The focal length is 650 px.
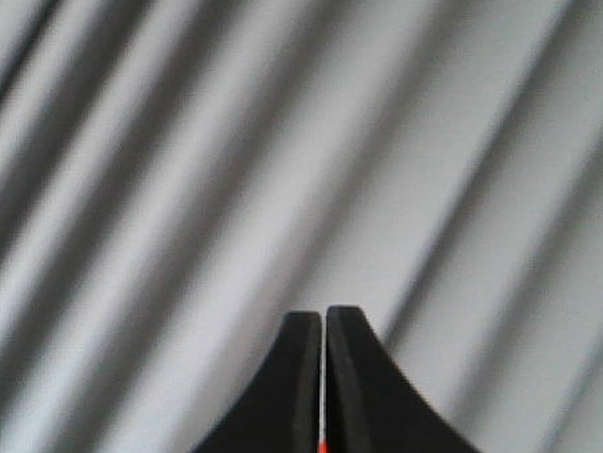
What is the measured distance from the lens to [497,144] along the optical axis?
759 mm

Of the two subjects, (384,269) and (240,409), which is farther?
(384,269)

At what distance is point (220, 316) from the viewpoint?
2.421 feet

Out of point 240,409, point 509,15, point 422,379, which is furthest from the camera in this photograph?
point 422,379

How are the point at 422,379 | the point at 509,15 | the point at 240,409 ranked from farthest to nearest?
1. the point at 422,379
2. the point at 509,15
3. the point at 240,409

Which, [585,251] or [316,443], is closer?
[316,443]

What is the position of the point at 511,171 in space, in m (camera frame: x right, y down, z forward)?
(0.252, -0.066, 0.768)

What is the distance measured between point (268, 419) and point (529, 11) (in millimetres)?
755

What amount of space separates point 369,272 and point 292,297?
0.312ft

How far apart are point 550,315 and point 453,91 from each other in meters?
0.308

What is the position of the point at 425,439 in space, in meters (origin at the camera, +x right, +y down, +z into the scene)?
(0.014, 0.024, 0.074)

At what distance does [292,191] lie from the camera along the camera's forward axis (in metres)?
0.736

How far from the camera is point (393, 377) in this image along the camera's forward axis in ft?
0.287

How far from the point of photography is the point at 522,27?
2.412ft

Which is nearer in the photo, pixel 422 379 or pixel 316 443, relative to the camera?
pixel 316 443

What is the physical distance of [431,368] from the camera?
2.631 ft

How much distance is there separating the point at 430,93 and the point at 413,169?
0.295 feet

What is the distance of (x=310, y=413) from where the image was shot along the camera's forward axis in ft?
0.288

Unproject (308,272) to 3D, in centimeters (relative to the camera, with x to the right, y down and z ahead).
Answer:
(0.8, 5.2, 75.2)

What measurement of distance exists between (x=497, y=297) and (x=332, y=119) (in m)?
0.301

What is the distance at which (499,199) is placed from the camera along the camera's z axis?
77.3cm

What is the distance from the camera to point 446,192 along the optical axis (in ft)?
2.503
